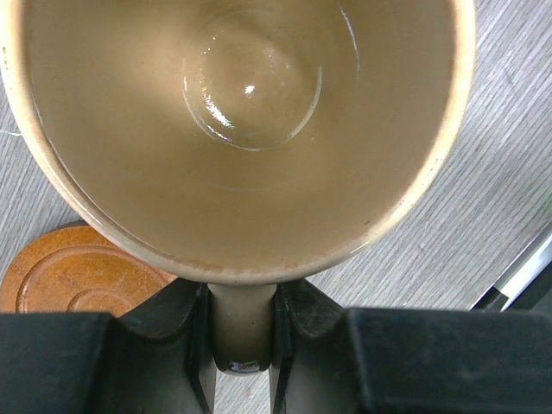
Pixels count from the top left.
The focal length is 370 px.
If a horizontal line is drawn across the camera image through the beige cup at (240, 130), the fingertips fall below it.
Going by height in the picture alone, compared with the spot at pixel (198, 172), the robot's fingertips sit lower.
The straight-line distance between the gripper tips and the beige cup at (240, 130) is 0.049 m.
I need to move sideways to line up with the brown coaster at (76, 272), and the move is 0.084 m left.
